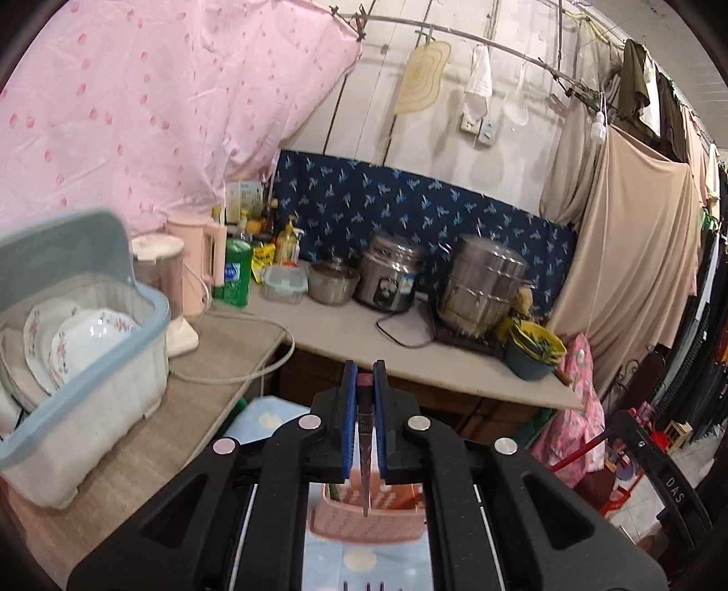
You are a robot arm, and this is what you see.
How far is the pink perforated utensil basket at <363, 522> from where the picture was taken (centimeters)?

27.1 cm.

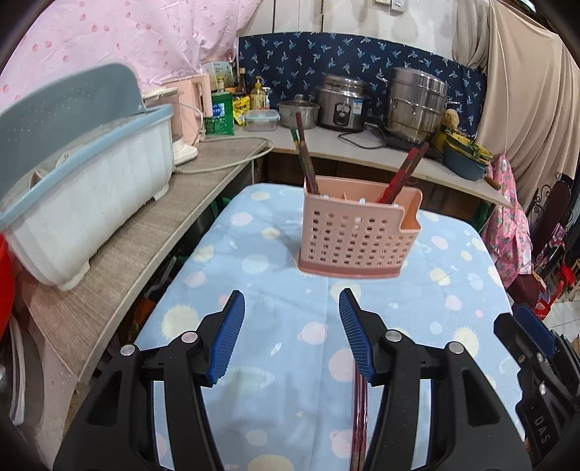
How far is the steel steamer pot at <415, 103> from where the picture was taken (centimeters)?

66.7 cm.

